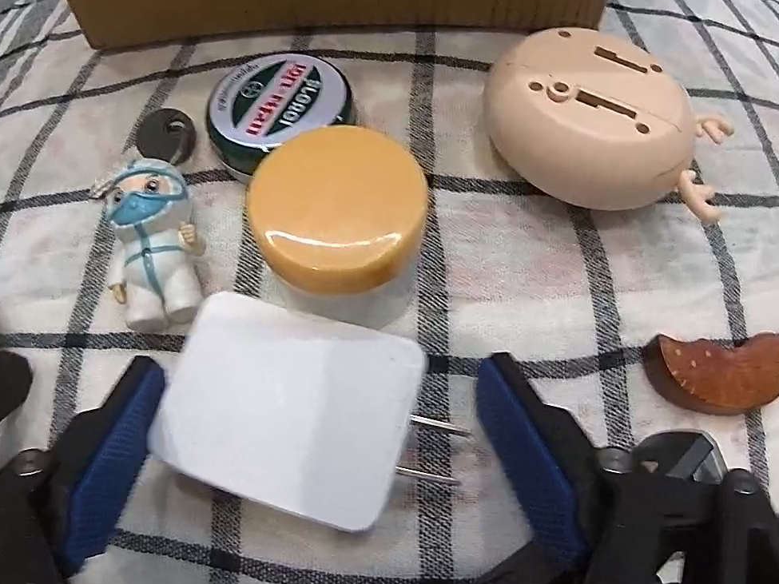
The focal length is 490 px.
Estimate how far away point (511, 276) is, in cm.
13.1
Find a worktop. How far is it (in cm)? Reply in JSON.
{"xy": [552, 293], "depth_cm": 12.7}
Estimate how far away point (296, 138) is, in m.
0.114
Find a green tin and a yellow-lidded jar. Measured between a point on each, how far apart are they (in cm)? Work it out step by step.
Green tin: pixel (284, 112), depth ~ 14.7 cm
Yellow-lidded jar: pixel (335, 216), depth ~ 10.2 cm
Offset in the image plane ~ 3.6 cm
Depth offset = 14.7 - 10.2 = 4.5 cm
Distance = sqrt(offset in the image plane**2 + depth offset**2) = sqrt(3.6**2 + 4.5**2) = 5.8 cm
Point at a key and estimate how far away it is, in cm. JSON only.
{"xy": [164, 131], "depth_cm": 16.5}
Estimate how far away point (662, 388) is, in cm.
10.5
